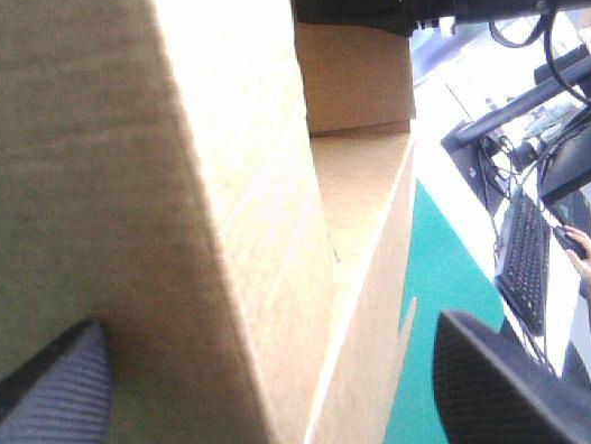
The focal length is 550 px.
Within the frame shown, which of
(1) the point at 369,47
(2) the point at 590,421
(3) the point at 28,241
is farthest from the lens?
(1) the point at 369,47

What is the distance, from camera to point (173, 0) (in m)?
0.086

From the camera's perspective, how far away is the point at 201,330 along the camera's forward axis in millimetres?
107

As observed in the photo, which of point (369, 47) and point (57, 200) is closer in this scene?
point (57, 200)

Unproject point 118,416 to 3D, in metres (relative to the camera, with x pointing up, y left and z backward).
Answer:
(-0.045, 0.041, -0.128)

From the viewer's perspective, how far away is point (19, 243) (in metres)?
0.110

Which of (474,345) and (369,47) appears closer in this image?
(474,345)

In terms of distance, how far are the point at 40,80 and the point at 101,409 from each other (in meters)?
0.065

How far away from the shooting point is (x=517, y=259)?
81.3 centimetres

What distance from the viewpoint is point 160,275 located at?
0.104 metres

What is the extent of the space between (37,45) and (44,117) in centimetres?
1.2

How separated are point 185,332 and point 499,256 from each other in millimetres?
754

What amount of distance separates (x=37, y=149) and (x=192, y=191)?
0.098 ft

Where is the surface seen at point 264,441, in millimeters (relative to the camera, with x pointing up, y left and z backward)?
(-47, 7, -119)

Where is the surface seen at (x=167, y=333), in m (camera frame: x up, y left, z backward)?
(-0.022, 0.026, -0.110)

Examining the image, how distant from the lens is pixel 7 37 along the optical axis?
0.088m

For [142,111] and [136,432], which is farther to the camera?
[136,432]

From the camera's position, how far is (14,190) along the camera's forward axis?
0.103 meters

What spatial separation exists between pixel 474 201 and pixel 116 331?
2.597ft

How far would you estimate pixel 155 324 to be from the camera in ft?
0.362

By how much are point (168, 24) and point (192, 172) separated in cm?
2.3

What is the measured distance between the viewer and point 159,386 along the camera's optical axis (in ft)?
0.390

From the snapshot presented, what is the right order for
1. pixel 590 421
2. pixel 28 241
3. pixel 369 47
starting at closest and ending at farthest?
pixel 590 421 < pixel 28 241 < pixel 369 47
